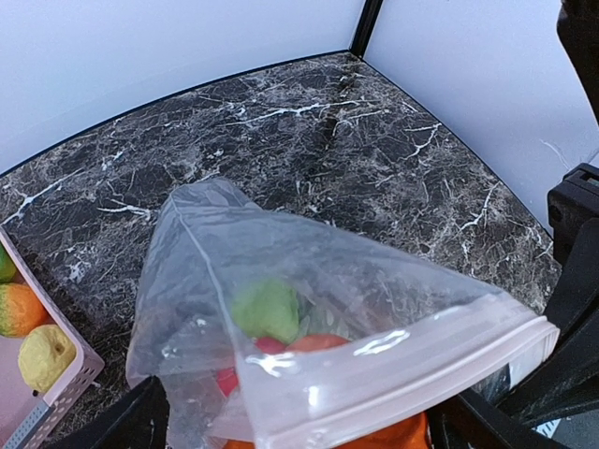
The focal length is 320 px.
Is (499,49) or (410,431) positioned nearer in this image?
(410,431)

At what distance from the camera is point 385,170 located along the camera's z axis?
1.640 feet

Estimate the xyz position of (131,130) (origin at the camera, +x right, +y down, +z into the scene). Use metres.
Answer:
(-0.260, -0.155, 0.463)

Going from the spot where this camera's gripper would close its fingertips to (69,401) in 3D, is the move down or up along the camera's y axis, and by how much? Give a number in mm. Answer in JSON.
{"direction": "down", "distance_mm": 128}

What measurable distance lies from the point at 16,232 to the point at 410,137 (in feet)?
2.215

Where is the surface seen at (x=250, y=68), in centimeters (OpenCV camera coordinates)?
(-8.7, -33.3, 62.3)

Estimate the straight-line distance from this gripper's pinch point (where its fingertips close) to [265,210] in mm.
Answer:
299

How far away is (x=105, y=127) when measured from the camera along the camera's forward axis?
0.460 m

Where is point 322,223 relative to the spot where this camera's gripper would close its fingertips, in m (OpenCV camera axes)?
(0.038, -0.058, 0.333)

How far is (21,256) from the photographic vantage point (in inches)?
12.47

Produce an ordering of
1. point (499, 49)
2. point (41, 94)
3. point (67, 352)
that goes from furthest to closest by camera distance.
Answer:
point (499, 49) > point (41, 94) > point (67, 352)

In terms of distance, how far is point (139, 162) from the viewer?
1.416ft

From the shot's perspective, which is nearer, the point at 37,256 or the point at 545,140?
the point at 37,256

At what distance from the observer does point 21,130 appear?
0.383 metres

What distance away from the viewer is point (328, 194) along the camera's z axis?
455 millimetres

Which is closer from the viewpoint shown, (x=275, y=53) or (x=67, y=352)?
(x=67, y=352)

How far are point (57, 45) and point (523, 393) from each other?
23.02 inches

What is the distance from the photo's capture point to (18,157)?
0.404 m

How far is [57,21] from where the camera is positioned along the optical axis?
0.306 m

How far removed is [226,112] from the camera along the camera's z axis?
0.514 metres

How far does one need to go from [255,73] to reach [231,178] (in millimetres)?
279

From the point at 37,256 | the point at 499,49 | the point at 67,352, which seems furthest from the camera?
the point at 499,49

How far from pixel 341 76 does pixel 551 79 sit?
44.0 centimetres

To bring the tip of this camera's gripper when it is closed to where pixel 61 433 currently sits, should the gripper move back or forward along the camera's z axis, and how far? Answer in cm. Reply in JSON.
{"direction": "forward", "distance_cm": 14.0}

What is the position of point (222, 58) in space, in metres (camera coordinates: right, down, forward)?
(-0.135, -0.326, 0.559)

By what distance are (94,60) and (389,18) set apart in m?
0.655

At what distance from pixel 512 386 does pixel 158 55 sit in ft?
1.975
